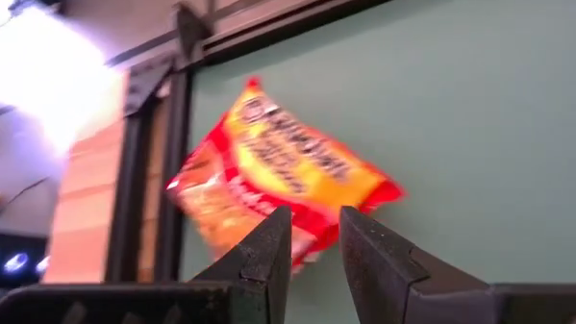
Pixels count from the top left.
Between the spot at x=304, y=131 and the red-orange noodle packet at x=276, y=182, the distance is 3.8 centimetres.
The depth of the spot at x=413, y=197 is 19.4 centimetres.
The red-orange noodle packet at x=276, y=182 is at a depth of 20.2 centimetres.
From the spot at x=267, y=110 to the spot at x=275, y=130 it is 1.8 centimetres.
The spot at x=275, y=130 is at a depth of 21.6 centimetres.
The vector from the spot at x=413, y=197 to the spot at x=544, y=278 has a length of 7.4 centimetres.
